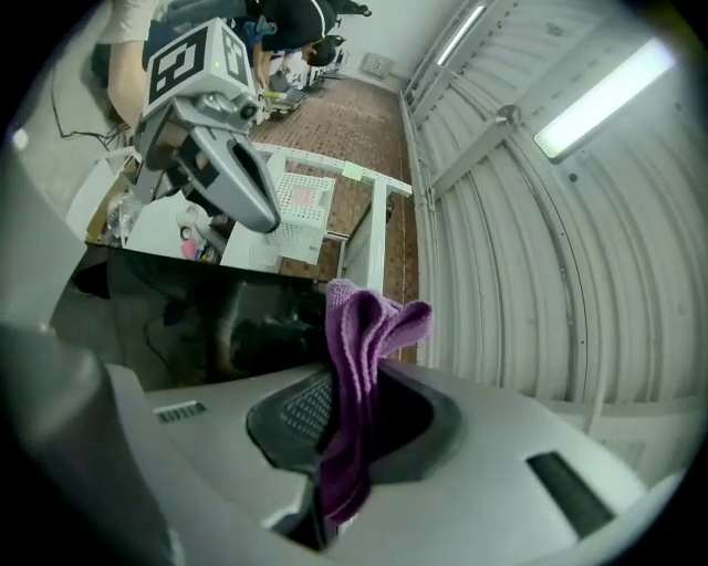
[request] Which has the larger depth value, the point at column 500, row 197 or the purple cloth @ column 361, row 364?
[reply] The point at column 500, row 197.
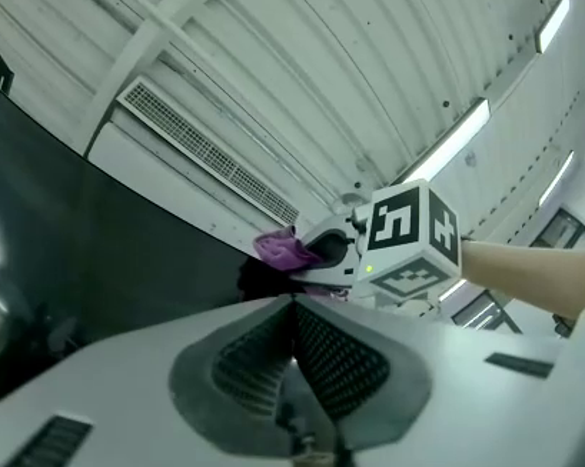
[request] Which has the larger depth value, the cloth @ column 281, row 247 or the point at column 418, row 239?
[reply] The cloth @ column 281, row 247.
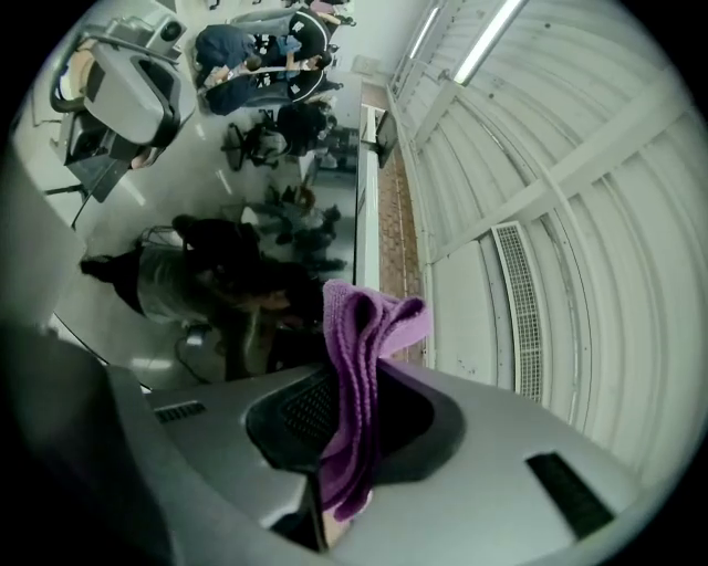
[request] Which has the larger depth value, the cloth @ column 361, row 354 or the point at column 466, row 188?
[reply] The point at column 466, row 188.
